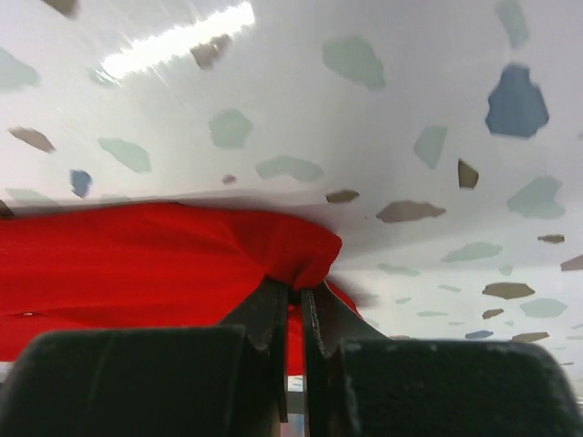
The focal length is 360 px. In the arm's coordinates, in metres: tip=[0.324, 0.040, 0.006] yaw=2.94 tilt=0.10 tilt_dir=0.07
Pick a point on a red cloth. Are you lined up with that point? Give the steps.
Red cloth: pixel (147, 264)
Going straight down, the gripper lands at: (295, 262)
Offset right in the picture ≈ -0.059 m
Offset up in the picture ≈ 0.005 m
Picture right, in the arm's axes = (cos(yaw), sin(yaw)) = (cos(2.94), sin(2.94)) = (-0.980, 0.200)
Picture up, in the arm's axes = (-sin(yaw), cos(yaw)) = (-0.200, -0.980)
Move = offset right * picture right + offset up * picture up = -0.059 * (-0.980, 0.200) + 0.005 * (-0.200, -0.980) = (0.057, -0.017) m
Target = tip + move = (0.324, 0.040) + (0.057, -0.017) = (0.381, 0.023) m
Distance to move = sqrt(0.057^2 + (-0.017)^2) = 0.059 m
Lined up (within 0.02 m)? 0.059 >= 0.02, so no
